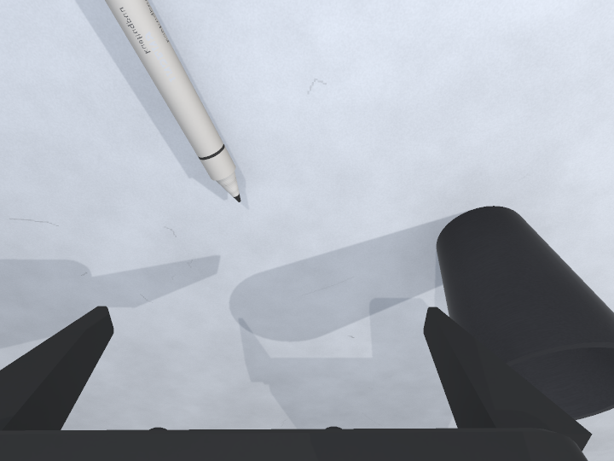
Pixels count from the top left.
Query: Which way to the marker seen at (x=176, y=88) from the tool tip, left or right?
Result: left
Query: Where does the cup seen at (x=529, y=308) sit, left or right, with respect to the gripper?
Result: right
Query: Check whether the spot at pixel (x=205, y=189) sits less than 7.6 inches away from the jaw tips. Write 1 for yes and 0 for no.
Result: 1
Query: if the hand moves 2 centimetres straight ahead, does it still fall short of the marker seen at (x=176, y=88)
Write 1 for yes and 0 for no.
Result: 1
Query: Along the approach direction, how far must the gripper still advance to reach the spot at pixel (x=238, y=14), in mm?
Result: around 51 millimetres
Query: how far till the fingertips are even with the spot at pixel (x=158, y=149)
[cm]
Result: around 6.4 centimetres
